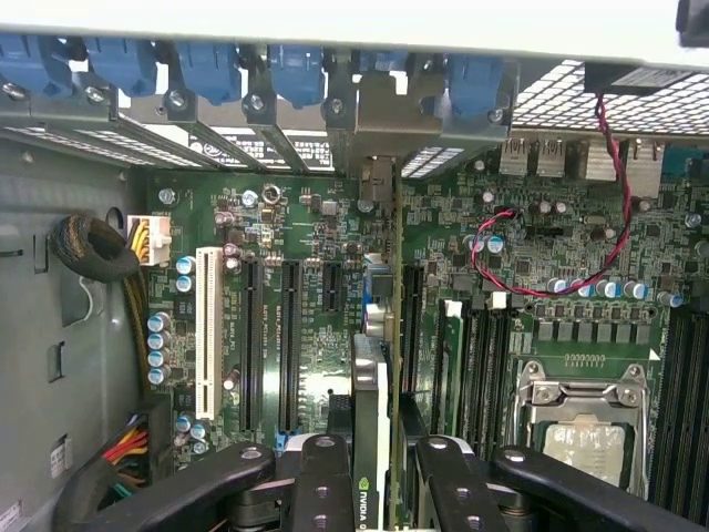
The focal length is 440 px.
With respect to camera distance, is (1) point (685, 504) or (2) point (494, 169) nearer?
(2) point (494, 169)

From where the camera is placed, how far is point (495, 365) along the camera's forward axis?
22.9 cm

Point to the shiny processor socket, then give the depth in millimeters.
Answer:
(587, 410), 229 millimeters

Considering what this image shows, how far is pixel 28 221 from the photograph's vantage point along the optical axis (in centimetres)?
14.9

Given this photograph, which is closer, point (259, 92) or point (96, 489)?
point (259, 92)

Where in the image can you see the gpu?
(373, 377)

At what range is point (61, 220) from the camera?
0.165 meters

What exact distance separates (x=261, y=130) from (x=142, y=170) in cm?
12.5

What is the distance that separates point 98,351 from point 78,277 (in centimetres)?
3.8

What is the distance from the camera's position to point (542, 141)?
0.201 metres

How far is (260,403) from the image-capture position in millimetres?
229

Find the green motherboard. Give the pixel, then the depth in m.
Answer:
(277, 277), 0.224 m

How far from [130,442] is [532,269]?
0.213 metres

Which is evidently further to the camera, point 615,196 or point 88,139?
point 615,196

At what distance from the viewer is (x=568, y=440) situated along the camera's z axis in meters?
0.228

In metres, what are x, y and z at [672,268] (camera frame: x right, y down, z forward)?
(0.168, -0.001, 0.227)

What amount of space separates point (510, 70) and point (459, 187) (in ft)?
0.369

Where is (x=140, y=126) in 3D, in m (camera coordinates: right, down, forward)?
(-0.062, -0.042, 0.125)

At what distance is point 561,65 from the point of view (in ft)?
0.380

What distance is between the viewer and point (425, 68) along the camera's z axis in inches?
4.22
